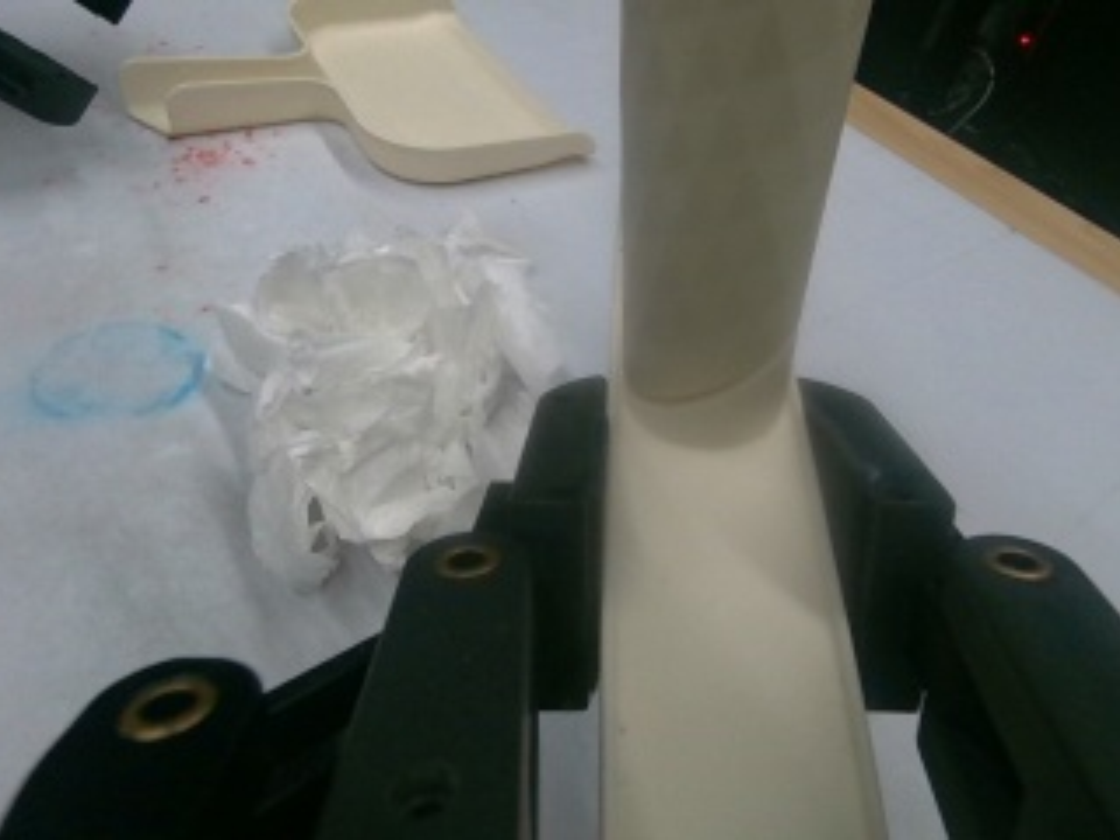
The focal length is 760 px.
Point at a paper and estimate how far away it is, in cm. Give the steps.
Position in the image: (386, 341)
Edges: (252, 430), (560, 367)
Size in the image = √((560 - 252)² + (430 - 367)²) = 314 px
True size ≈ 8.4 cm
Distance from the camera = focal length × true size / size in the image = 760 × 8.4 / 314 = 20.3 cm
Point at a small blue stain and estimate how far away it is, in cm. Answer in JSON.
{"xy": [124, 369], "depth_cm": 24.0}
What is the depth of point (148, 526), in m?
0.20
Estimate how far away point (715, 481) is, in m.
0.09
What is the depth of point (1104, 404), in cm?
30.6
